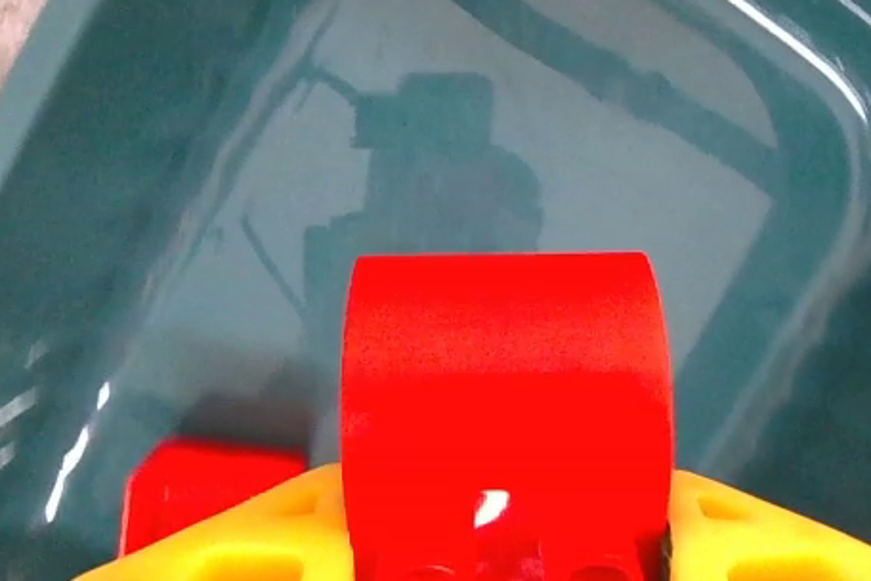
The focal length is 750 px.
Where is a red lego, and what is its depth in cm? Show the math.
Pixel: (507, 377)
Edge pixels: (342, 473), (671, 473)
Apparent span = 671 − 342 = 329 px
Physical span ≈ 3.0 cm
Distance = focal length × physical span / apparent span = 750 × 3.0 / 329 = 6.8 cm
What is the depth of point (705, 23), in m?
0.161
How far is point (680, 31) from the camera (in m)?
0.162
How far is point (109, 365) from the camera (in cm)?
15.7
